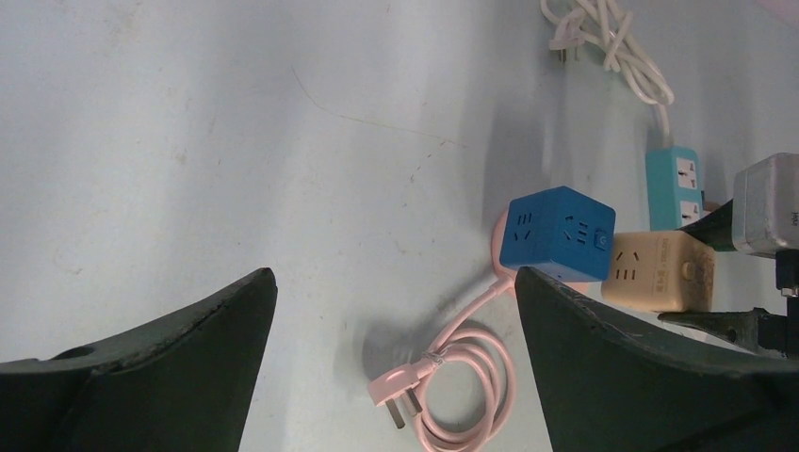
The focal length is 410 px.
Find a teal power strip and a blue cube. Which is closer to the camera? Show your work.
Teal power strip: pixel (673, 164), depth ≈ 44.8 cm
Blue cube: pixel (559, 228), depth ≈ 28.7 cm
Depths: 28.7 < 44.8
Closer: blue cube
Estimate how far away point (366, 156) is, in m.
0.33
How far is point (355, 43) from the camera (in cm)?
33.6
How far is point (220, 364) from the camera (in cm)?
10.3
